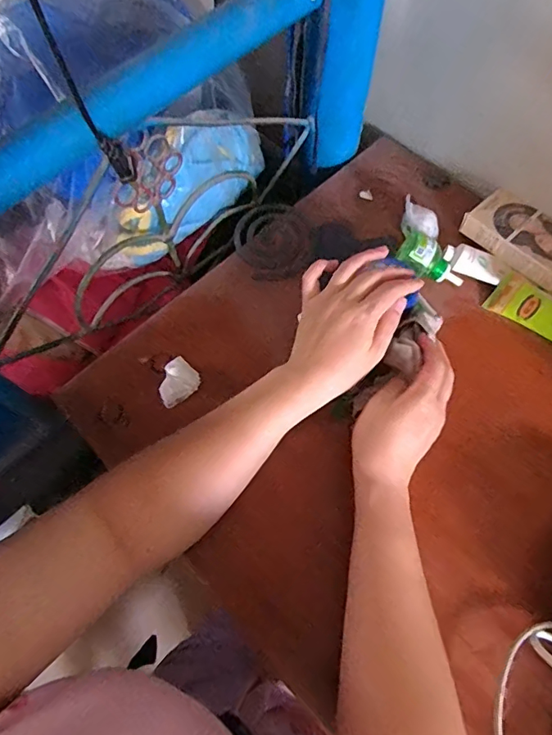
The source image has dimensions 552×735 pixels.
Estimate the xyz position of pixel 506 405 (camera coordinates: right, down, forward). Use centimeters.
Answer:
(22.4, 3.7, 46.9)

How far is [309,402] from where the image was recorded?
16.77 inches

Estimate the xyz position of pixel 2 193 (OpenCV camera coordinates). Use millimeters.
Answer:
(-186, -119, 329)

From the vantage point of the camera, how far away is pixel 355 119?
1.835ft

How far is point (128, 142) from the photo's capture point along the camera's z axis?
15.44 inches

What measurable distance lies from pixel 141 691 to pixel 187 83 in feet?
1.472

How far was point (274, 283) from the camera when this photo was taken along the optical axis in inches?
20.92

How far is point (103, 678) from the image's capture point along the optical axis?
1.026 ft

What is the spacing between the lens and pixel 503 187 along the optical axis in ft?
1.786

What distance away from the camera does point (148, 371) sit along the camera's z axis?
0.494 meters

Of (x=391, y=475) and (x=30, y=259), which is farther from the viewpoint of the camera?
(x=30, y=259)

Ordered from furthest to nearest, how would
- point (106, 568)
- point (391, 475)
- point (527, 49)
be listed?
point (527, 49) → point (391, 475) → point (106, 568)

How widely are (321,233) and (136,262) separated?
0.215 meters

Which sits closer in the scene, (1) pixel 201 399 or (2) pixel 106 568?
(2) pixel 106 568

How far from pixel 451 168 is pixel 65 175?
426 millimetres

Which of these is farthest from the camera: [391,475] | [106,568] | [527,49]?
[527,49]

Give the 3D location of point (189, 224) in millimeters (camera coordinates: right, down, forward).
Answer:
(-95, -158, 533)

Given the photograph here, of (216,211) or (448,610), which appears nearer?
(448,610)

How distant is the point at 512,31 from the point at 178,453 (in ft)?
1.637

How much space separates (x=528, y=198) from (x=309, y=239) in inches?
9.64

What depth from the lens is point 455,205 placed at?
57.3 cm

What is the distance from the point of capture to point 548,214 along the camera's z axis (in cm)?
52.6

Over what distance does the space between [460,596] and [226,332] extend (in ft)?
1.072
